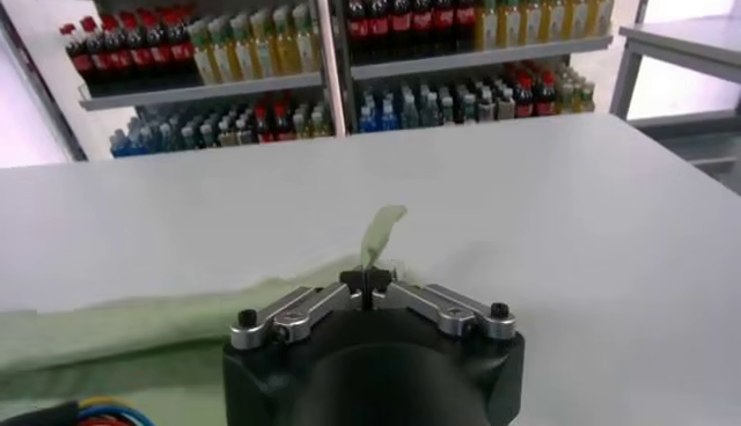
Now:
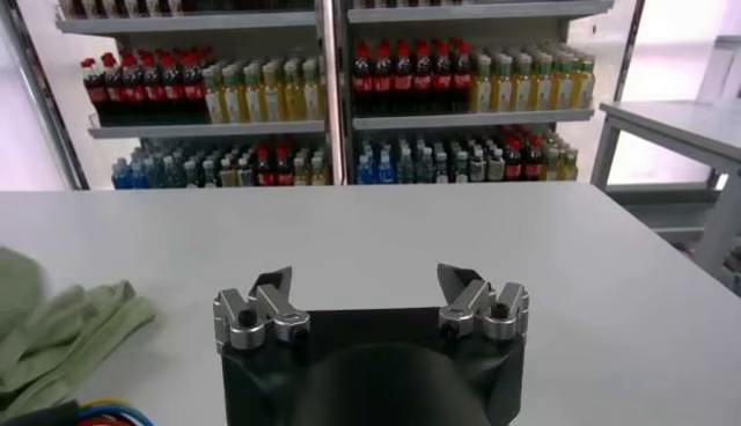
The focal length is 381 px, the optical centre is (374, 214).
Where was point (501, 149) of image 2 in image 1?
[511, 89]
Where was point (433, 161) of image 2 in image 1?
[439, 107]
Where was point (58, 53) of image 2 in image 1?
[37, 22]
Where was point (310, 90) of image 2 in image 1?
[303, 40]
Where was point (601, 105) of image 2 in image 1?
[621, 30]
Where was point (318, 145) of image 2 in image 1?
[317, 100]
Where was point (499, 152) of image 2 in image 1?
[509, 92]
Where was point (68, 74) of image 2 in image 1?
[51, 44]
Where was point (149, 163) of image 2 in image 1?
[146, 133]
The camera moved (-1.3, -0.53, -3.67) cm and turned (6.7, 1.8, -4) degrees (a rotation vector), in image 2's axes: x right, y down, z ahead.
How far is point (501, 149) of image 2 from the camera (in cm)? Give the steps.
Match in image 1: (511, 89)
Lens distortion: small
With the camera's turn undone = (511, 89) rotated by (-6.7, -1.8, 4) degrees = (500, 147)
Disparity in y = 147 - 149 = -2 px, too small to triangulate
Estimated depth ≈ 145.7 cm
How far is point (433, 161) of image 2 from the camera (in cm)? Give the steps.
Match in image 1: (439, 107)
Lens distortion: small
With the camera's turn undone = (439, 107) rotated by (-6.7, -1.8, 4) degrees = (431, 158)
Disparity in y = 158 - 161 = -3 px, too small to triangulate
Estimated depth ≈ 145.9 cm
